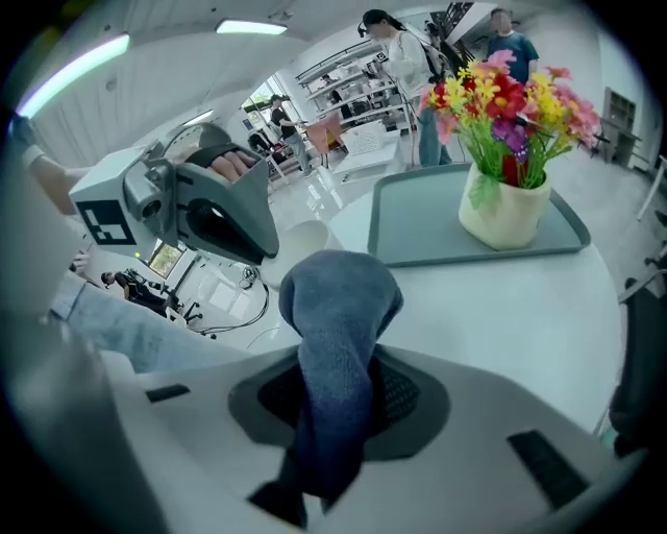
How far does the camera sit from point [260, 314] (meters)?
The camera is 1.187 meters from point [260, 314].
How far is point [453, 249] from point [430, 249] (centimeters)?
I'd say 2.8 centimeters.
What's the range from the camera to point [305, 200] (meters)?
Close to 2.107 meters.
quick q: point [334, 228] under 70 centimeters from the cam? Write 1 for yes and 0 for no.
1
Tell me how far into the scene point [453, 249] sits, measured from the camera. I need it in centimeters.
Around 16.5 centimeters.
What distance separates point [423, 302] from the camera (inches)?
Its depth is about 5.9 inches.
